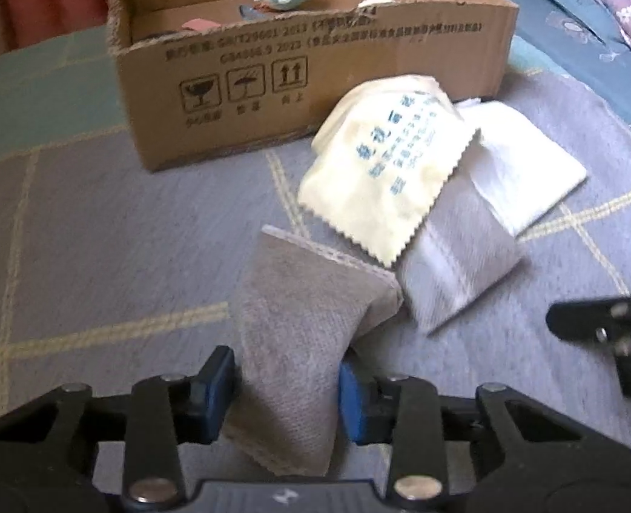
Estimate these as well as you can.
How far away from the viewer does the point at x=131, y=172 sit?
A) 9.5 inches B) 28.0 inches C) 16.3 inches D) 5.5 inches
A
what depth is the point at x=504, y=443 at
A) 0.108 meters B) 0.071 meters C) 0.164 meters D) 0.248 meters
B
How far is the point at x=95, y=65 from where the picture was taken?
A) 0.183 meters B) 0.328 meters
B
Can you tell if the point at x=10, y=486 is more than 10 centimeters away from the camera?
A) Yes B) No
B
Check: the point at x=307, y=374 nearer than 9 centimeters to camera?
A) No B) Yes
A
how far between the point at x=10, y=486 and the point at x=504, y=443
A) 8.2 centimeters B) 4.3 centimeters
A
